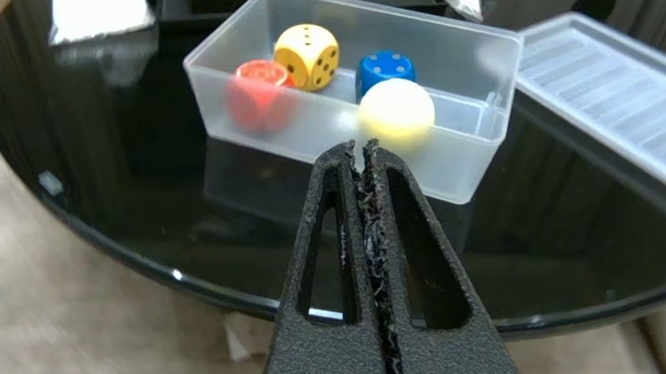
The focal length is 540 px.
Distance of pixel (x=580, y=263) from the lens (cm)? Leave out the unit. 40.9
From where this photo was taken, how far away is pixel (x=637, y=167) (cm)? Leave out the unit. 49.1
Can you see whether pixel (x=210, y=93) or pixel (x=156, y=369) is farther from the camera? pixel (x=156, y=369)
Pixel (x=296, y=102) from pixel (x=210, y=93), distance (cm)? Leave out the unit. 7.6
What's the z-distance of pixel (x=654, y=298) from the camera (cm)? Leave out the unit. 39.6
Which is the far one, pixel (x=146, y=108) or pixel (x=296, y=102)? pixel (x=146, y=108)
